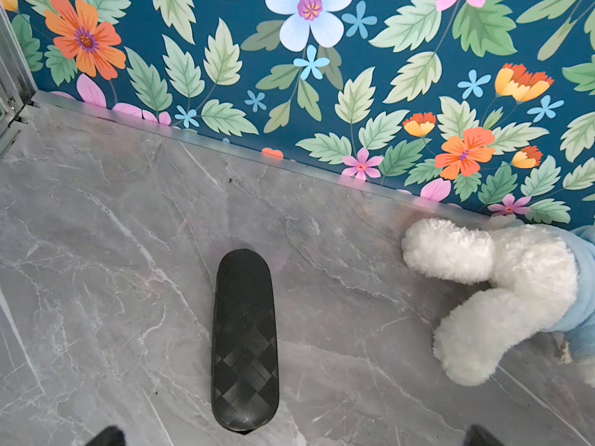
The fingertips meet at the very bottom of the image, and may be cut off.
(1) Where is the plush toy @ <580, 282> left-right relative to the gripper fingers, and how far?
Solution: 29.5 cm right.
(2) What's the camera depth reading for the plush toy @ <580, 282>?
Solution: ~35.9 cm.
